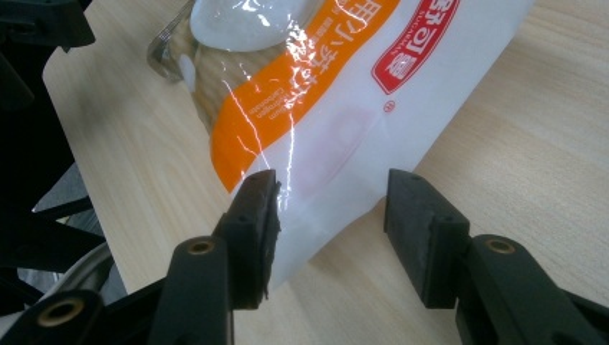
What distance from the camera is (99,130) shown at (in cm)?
25.6

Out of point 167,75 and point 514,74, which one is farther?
point 167,75

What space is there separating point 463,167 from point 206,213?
0.130 meters

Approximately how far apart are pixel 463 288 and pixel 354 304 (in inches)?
2.41

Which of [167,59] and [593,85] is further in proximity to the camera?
[167,59]

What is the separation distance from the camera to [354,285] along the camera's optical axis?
124 millimetres

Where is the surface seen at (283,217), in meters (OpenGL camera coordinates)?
(-0.007, -0.016, -0.111)

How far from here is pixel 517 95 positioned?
4.70 inches

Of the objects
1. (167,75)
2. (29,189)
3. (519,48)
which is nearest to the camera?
(519,48)

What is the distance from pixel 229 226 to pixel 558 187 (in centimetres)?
10.8

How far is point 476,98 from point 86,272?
350mm

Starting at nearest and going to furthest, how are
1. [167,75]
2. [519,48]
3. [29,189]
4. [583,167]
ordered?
[583,167]
[519,48]
[167,75]
[29,189]

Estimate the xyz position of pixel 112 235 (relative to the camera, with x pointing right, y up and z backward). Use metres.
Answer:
(-0.126, -0.041, -0.205)

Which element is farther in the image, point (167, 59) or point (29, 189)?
point (29, 189)

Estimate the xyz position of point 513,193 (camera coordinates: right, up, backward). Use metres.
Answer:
(0.074, -0.007, -0.109)

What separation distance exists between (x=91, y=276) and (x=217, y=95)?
0.257 metres

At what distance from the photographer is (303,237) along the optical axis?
4.26 inches

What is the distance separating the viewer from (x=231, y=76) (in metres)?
0.159

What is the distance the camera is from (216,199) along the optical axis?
0.568 ft

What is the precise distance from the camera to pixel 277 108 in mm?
146

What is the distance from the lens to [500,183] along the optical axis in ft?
0.369

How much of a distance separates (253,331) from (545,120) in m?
0.144

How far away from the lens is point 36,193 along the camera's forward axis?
52.91 inches
